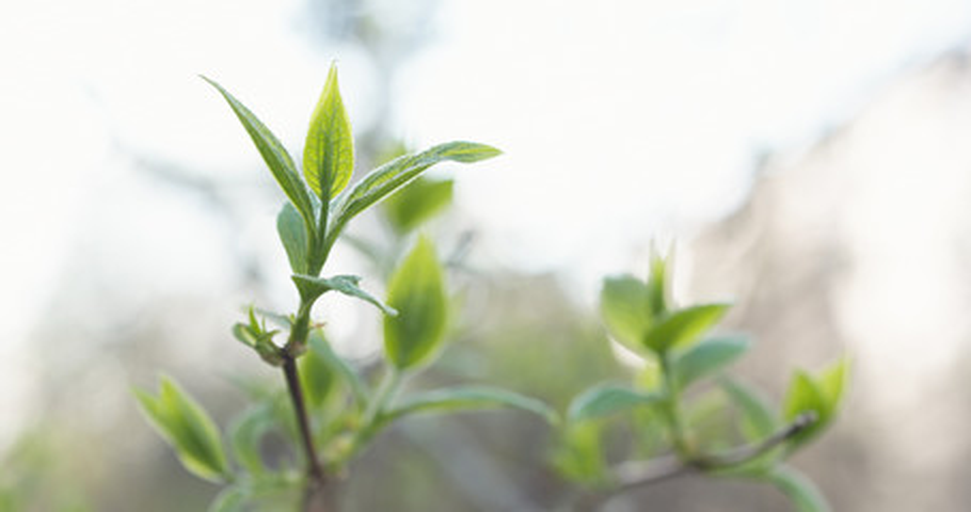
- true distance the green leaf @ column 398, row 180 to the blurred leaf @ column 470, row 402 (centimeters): 7.3
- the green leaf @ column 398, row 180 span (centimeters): 3.0
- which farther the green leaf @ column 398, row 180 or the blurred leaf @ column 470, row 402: blurred leaf
